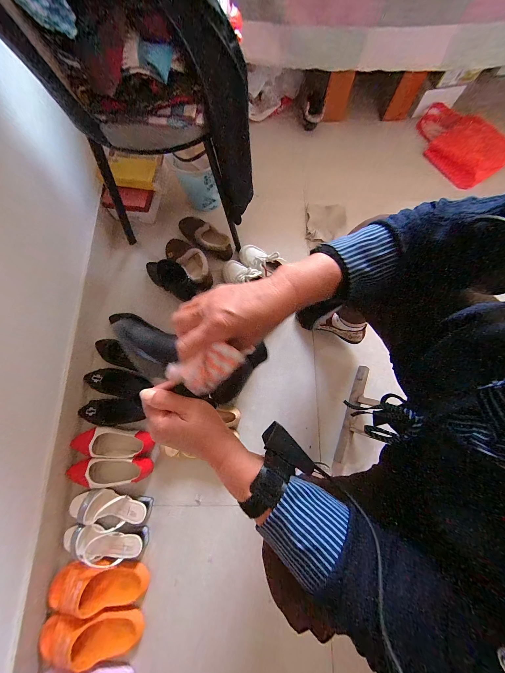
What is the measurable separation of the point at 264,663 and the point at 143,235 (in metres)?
1.599

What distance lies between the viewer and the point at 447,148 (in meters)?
1.005

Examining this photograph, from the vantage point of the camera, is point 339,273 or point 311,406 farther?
point 311,406

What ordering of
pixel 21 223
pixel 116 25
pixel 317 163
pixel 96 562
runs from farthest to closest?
pixel 317 163 → pixel 21 223 → pixel 96 562 → pixel 116 25

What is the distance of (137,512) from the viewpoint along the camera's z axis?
66.0 cm

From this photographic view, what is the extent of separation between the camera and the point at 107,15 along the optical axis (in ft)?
1.227

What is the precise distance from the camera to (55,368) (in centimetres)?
85.2

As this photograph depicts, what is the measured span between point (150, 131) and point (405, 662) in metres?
0.843

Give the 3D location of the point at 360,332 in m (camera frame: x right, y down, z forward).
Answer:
(0.333, -0.014, 0.730)

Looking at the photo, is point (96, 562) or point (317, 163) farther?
point (317, 163)

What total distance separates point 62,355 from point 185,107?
0.863 m

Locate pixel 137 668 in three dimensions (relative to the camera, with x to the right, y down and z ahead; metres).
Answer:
(-0.302, 0.874, 0.621)

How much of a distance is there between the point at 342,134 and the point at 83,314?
1317 mm

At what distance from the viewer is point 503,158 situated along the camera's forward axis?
3.419 ft

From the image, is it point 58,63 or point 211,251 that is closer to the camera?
point 58,63

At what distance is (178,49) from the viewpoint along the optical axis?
0.430 m

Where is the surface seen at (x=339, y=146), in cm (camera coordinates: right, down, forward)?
(39.3, -86.1, 107.4)

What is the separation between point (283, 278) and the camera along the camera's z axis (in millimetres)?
260

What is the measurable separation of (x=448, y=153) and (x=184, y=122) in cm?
116.0

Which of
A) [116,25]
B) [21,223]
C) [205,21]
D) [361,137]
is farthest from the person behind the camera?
[361,137]

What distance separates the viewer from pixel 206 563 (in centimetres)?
68.3

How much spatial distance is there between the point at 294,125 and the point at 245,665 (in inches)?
78.67

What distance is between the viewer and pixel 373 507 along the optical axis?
0.283m
